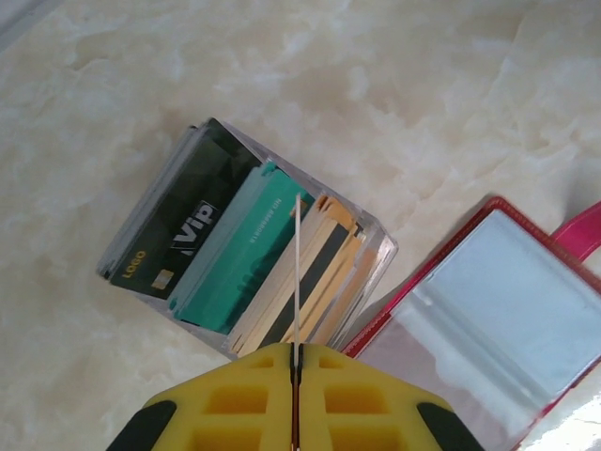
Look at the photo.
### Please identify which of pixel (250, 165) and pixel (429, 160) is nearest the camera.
pixel (250, 165)

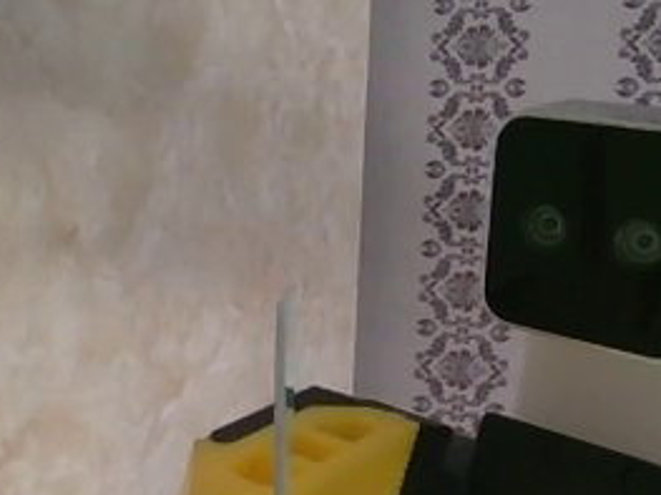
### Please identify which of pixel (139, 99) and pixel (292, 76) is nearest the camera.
pixel (139, 99)

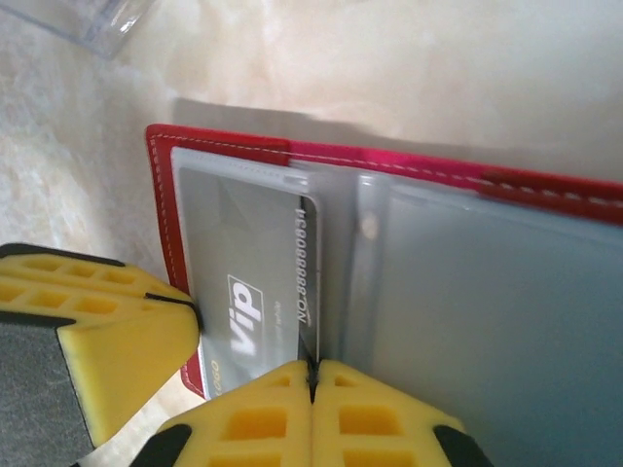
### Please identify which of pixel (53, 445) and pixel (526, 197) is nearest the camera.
pixel (526, 197)

